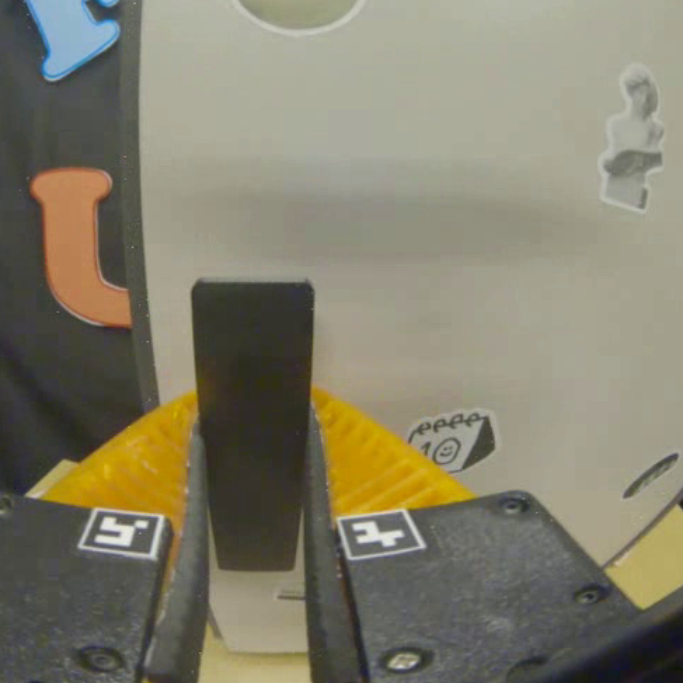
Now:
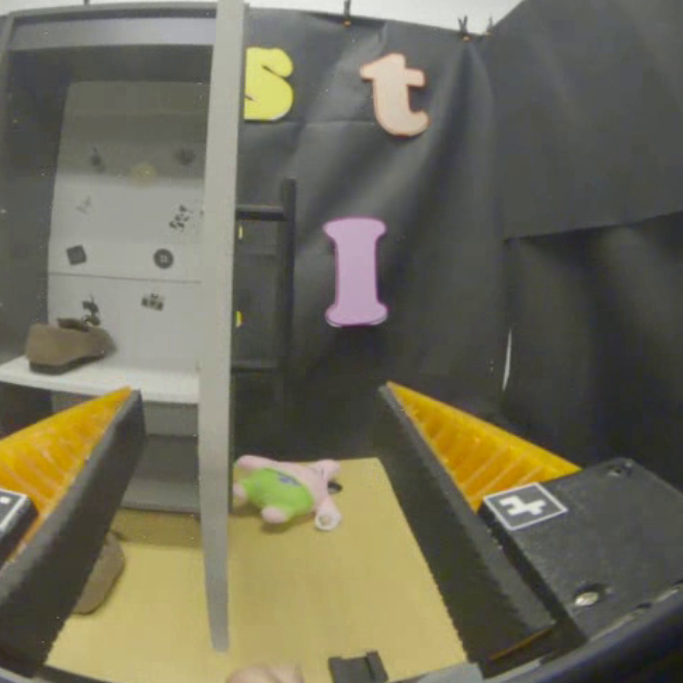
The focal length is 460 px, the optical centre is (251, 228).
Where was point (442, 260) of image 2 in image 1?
hidden
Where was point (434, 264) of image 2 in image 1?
hidden
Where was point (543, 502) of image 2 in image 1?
on the gripper
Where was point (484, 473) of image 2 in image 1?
on the gripper
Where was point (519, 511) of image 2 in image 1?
on the gripper
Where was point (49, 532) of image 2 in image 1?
on the gripper
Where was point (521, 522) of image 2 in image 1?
on the gripper
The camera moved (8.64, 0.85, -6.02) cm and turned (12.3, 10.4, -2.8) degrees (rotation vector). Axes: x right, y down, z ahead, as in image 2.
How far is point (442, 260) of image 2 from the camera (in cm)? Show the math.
Same point in image 1: hidden, so can't triangulate
Depth by eye ≈ 81.1 cm
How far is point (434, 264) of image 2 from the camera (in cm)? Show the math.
Same point in image 1: hidden, so can't triangulate
Depth by eye ≈ 81.0 cm
